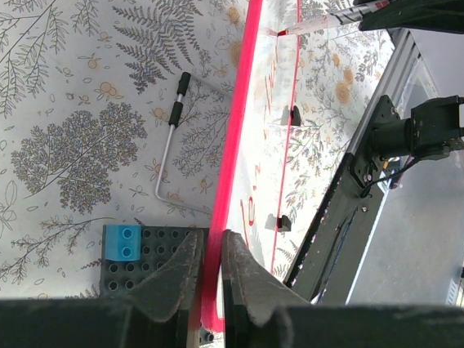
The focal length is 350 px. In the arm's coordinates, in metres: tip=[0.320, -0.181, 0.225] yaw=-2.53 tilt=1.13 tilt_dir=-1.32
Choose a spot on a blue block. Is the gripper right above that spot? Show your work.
Blue block: at (122, 235)
Going straight down, the gripper lands at: (80, 242)
Error right in the picture ~ 0.029 m
Error up in the picture ~ 0.007 m
Picture right, in the arm's axes = (cos(yaw), sin(yaw)) = (cos(-2.53), sin(-2.53)) = (-0.819, -0.574)
Picture up, in the arm's axes = (-sin(yaw), cos(yaw)) = (0.574, -0.819)
Move = error right * picture right + error up * picture up = 0.029 * (-0.819, -0.574) + 0.007 * (0.574, -0.819) = (-0.020, -0.022) m
New position = tip + move = (0.320, -0.181) + (-0.020, -0.022) = (0.300, -0.203) m
Distance to move = sqrt((-0.020)**2 + (-0.022)**2) = 0.030 m
Lined up (within 0.02 m)? 0.030 >= 0.02, so no
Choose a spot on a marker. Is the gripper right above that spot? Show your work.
Marker: at (345, 16)
Going straight down, the gripper lands at: (80, 242)
Error right in the picture ~ 0.112 m
Error up in the picture ~ 0.152 m
Picture right, in the arm's axes = (cos(yaw), sin(yaw)) = (cos(-2.53), sin(-2.53)) = (-0.819, -0.574)
Picture up, in the arm's axes = (-sin(yaw), cos(yaw)) = (0.574, -0.819)
Move = error right * picture right + error up * picture up = 0.112 * (-0.819, -0.574) + 0.152 * (0.574, -0.819) = (-0.004, -0.189) m
New position = tip + move = (0.320, -0.181) + (-0.004, -0.189) = (0.316, -0.370) m
Distance to move = sqrt((-0.004)**2 + (-0.189)**2) = 0.189 m
Lined up (within 0.02 m)? 0.189 >= 0.02, so no
